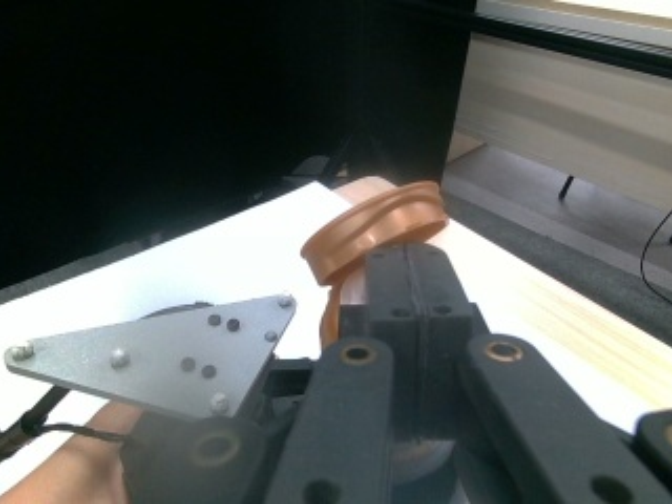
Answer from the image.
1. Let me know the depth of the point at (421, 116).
4.4 feet
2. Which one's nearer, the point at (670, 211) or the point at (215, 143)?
the point at (215, 143)
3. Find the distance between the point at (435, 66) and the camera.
4.1 feet
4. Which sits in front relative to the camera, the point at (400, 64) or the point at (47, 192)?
the point at (47, 192)
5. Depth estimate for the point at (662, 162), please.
4.0 feet
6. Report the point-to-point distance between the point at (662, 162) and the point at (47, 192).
4.9 feet
